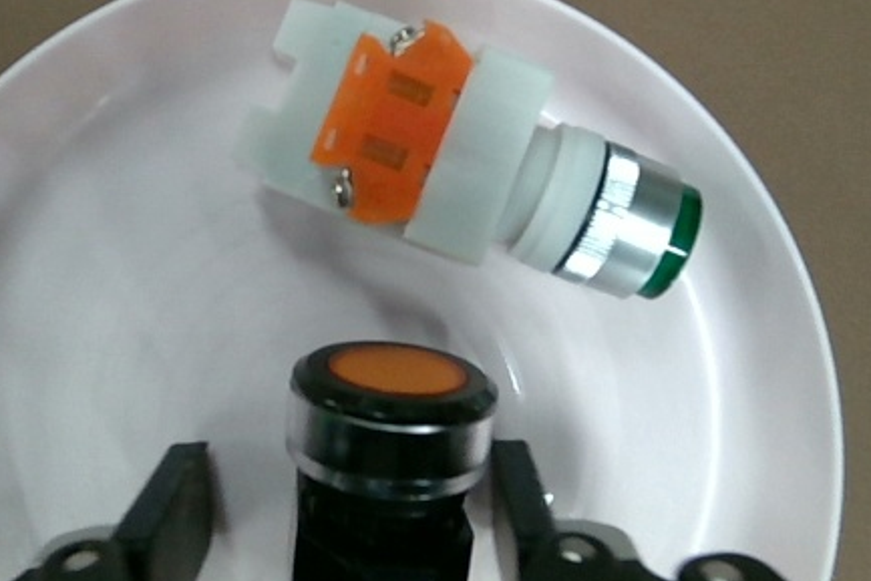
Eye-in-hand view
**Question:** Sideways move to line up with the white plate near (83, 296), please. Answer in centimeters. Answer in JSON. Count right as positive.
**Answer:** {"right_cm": -5.2}

